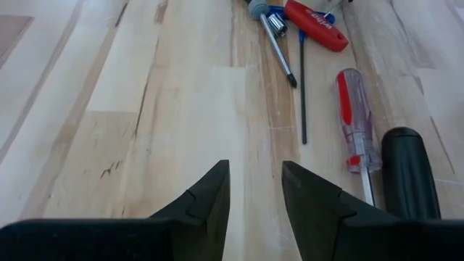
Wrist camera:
Which of the red-handled screwdriver located at (363, 162) or the red handle located at (312, 22) survives longer if the picture is cropped upward from its bottom?

The red handle.

Is the claim 'the red handle located at (312, 22) is not on the left side of the photo' correct?

Yes.

Would the right arm have the shorter reach to the red handle located at (312, 22), if arms stood at the photo's left and right edges?

Yes.

If the gripper and the red-handled screwdriver located at (363, 162) were listed in the camera's left-to-right order, would the red-handled screwdriver located at (363, 162) come first?

No.

Suppose the lens faces north horizontally: is the red-handled screwdriver located at (363, 162) more to the east or west of the image centre?

East.

Which fits the blank to make this false, closer to or farther from: 'the red handle located at (312, 22) is ___ the camera than the red-handled screwdriver located at (363, 162)'?

Closer to.

